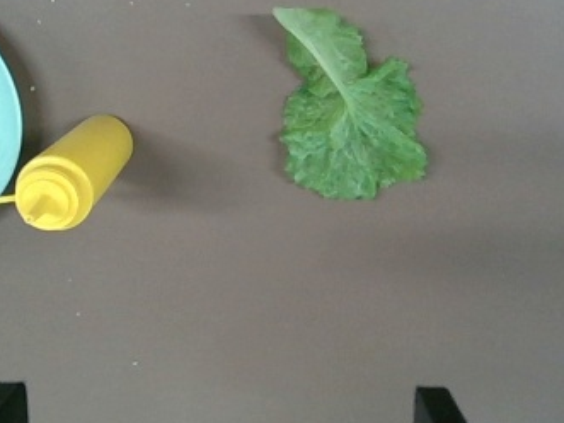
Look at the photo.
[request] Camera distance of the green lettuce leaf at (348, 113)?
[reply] about 50.9 centimeters
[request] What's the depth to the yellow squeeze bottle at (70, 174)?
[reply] about 39.5 centimeters
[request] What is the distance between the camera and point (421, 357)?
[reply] about 59.8 centimeters
